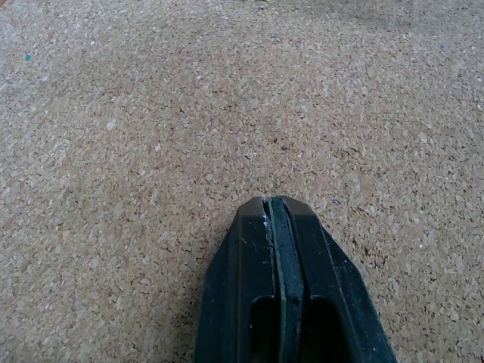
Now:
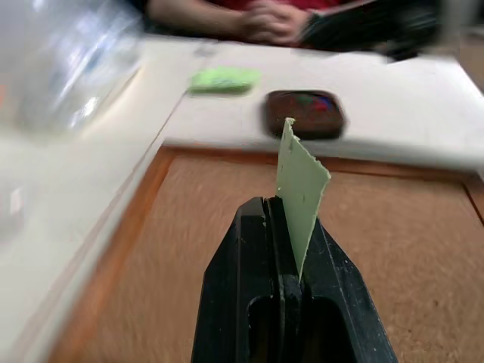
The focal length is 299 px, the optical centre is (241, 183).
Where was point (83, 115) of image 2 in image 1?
out of view
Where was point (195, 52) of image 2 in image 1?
out of view
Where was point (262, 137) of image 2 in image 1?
out of view
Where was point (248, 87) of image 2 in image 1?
out of view
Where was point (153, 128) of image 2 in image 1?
out of view
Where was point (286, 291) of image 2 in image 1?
on the gripper
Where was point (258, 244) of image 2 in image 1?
on the gripper
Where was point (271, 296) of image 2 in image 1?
on the gripper
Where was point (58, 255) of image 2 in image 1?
out of view
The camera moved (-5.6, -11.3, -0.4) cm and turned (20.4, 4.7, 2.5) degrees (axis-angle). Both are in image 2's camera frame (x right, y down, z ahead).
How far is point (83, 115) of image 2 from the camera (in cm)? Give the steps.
Same point in image 1: out of view, so can't triangulate
Depth: about 35.5 cm
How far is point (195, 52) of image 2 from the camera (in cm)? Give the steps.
Same point in image 1: out of view, so can't triangulate
Depth: about 50.4 cm
